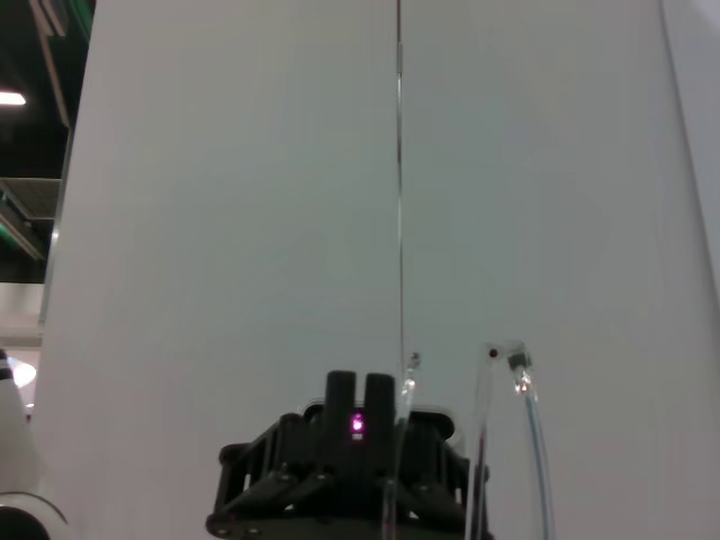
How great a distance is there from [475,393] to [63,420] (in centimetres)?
42.1

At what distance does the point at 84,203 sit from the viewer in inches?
30.75

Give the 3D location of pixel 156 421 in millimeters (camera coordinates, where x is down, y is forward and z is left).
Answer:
(153, 698, 215)

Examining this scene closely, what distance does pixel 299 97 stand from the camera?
816 millimetres

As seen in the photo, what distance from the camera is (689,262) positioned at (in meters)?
0.739

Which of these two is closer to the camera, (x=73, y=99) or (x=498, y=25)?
(x=498, y=25)

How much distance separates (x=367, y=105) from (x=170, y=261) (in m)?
0.292

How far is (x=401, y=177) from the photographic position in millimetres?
779

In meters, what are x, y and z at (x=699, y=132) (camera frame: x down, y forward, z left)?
(-0.153, 0.753, -0.363)

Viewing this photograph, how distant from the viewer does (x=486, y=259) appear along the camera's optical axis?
748 mm

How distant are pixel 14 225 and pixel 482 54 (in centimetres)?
288.0

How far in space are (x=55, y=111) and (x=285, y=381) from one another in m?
2.480

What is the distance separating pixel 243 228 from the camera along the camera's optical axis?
2.512 feet

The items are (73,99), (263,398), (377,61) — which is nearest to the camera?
(263,398)

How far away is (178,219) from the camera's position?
30.36 inches

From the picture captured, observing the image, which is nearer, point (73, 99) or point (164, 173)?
point (164, 173)

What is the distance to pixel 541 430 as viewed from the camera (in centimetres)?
69.0

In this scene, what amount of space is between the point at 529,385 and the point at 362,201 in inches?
10.63

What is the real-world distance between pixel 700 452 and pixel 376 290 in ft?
1.187

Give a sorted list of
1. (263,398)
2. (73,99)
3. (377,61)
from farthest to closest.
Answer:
(73,99) > (377,61) > (263,398)

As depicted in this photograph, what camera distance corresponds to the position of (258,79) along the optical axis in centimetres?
82.5

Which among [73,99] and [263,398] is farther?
[73,99]

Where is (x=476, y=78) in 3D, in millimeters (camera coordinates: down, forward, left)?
(-231, 817, -130)
